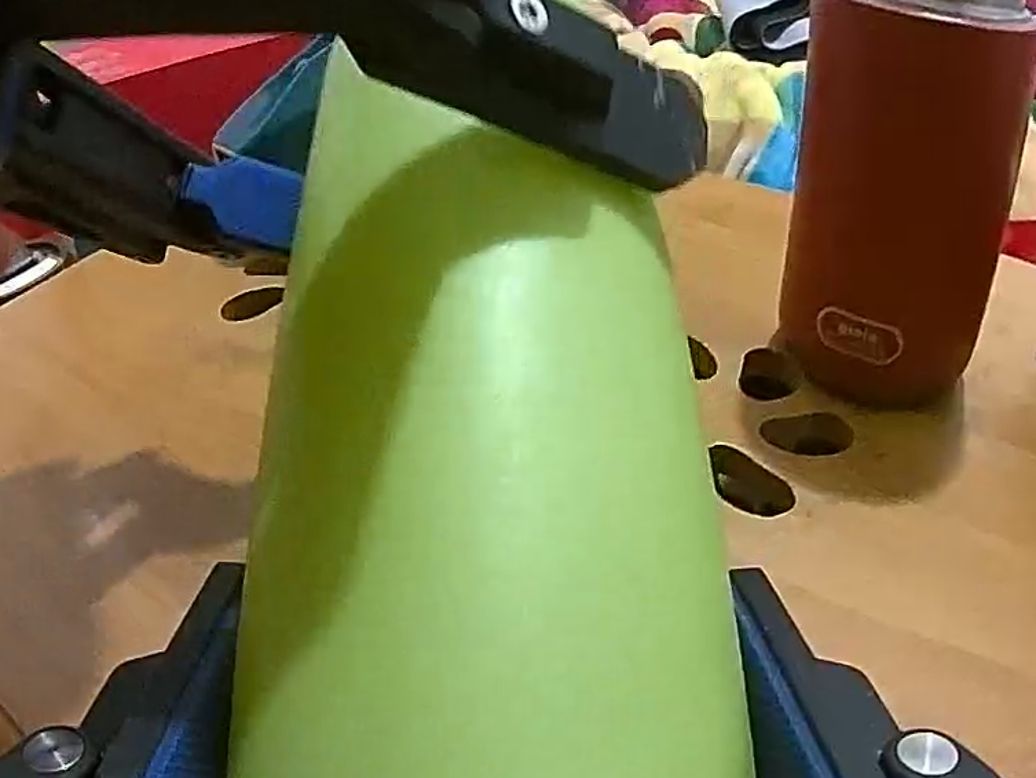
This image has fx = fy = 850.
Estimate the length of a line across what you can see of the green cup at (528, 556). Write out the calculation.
Actual size ≈ 5.8 cm
Opposite edges: (246, 556), (725, 556)
Apparent size = 725 - 246 = 479 px
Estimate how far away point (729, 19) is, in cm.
72.4
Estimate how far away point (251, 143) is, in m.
0.287
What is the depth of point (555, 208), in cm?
11.0
